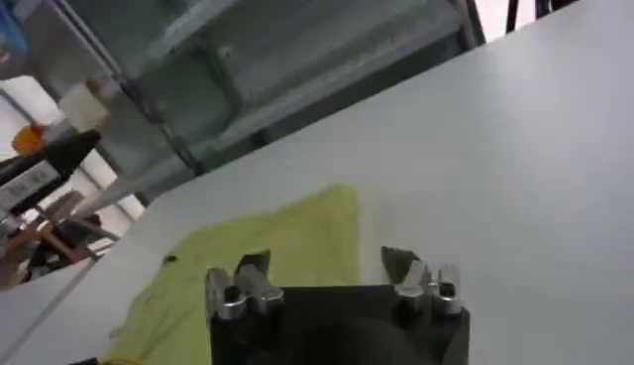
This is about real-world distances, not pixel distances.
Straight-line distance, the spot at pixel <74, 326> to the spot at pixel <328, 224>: 15.1 in.
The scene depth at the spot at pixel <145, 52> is 43.9 in.
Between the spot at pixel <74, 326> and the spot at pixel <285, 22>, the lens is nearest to the spot at pixel <74, 326>.
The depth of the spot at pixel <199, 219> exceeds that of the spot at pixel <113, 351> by 7.7 in.
